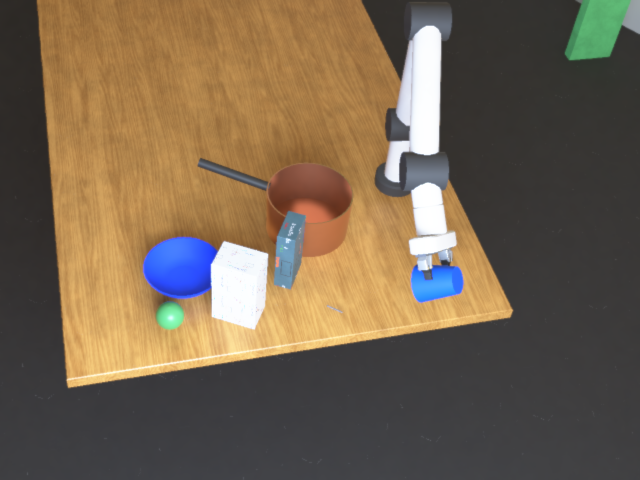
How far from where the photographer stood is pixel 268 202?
2057mm

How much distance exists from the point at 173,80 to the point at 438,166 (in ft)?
3.232

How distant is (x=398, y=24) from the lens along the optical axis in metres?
3.902

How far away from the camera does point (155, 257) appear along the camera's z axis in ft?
6.634

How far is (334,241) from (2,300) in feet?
3.933

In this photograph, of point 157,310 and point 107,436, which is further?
point 107,436

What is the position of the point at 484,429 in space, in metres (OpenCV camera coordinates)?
(0.466, 0.537, 2.570)

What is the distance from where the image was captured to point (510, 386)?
267.7 cm

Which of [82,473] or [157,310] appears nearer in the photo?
[157,310]

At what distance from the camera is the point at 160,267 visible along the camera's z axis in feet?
6.646

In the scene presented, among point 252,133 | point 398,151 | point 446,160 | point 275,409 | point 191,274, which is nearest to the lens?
point 446,160

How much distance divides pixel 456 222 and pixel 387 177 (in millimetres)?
203

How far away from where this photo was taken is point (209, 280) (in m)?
2.011

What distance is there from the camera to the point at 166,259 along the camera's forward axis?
6.691ft

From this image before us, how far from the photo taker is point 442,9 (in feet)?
6.210

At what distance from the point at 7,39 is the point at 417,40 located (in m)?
2.278

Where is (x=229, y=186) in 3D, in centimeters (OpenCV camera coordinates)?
(-22.3, -13.2, 223.4)
